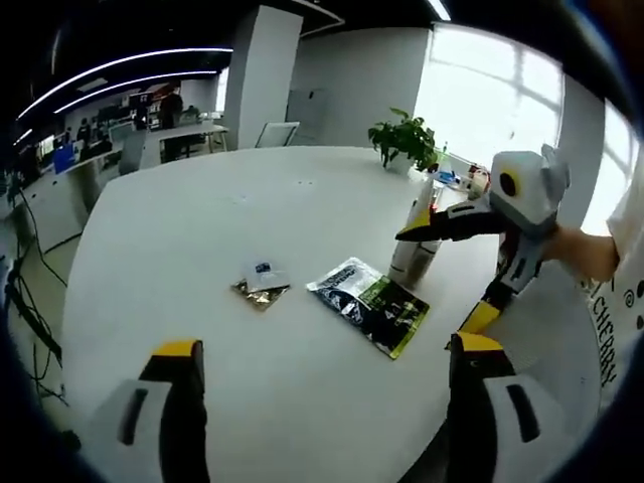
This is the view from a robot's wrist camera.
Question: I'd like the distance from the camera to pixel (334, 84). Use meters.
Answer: Estimated at 2.54 m.

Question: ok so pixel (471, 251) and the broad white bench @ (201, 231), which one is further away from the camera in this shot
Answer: Pixel (471, 251) is deeper.

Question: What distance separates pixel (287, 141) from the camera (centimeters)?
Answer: 144 cm or so.

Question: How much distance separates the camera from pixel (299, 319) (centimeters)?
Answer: 25 cm, roughly.

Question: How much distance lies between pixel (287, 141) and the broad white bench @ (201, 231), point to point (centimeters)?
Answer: ~130 cm

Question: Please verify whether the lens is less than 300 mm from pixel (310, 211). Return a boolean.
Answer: false

